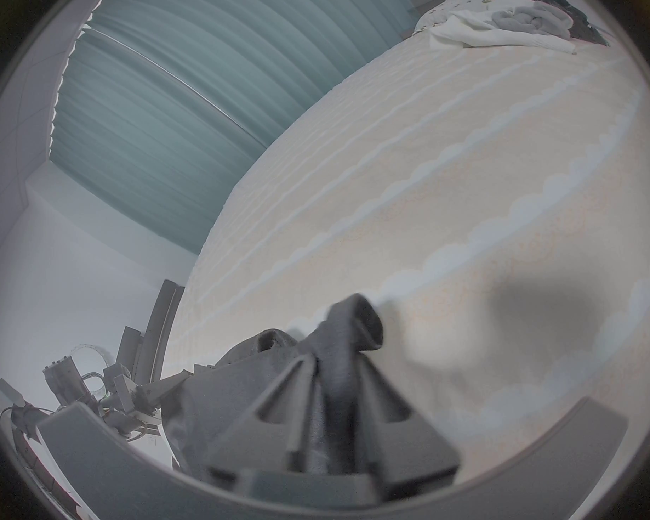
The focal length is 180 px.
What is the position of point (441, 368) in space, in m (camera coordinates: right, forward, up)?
(0.053, 0.067, -0.049)

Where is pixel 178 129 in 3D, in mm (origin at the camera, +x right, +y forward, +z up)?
(-1174, 1025, 1042)

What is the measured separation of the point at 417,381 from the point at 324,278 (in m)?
0.098

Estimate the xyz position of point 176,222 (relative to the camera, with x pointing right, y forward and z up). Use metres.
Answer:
(-1.667, 1.694, 0.413)

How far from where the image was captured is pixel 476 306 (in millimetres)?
69

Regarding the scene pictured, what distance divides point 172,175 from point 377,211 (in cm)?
200.0

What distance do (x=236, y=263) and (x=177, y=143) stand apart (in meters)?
1.646

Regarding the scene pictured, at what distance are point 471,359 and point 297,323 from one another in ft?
0.394

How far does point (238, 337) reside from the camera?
199 millimetres

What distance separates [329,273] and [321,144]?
0.961ft

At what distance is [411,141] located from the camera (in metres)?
0.152

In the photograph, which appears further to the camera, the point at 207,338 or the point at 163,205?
the point at 163,205

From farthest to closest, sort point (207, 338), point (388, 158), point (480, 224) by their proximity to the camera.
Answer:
point (207, 338) > point (388, 158) > point (480, 224)

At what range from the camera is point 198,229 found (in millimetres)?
1822

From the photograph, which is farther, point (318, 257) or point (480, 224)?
point (318, 257)

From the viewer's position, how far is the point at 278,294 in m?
0.181

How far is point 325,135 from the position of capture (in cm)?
34.2

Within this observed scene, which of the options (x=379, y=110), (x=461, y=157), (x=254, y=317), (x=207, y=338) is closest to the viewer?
(x=461, y=157)

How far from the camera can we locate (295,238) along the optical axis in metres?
0.209

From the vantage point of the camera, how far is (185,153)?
1192 millimetres

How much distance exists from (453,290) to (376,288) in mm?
45

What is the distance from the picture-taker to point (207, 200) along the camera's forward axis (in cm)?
158.2

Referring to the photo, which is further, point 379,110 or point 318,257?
point 379,110
